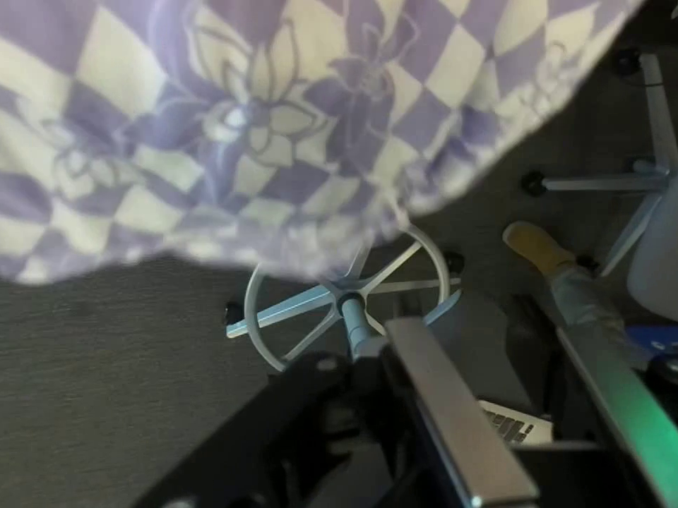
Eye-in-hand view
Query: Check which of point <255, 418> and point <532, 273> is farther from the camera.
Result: point <532, 273>
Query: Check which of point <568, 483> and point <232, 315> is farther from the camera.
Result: point <232, 315>
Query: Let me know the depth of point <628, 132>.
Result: 4.7 ft
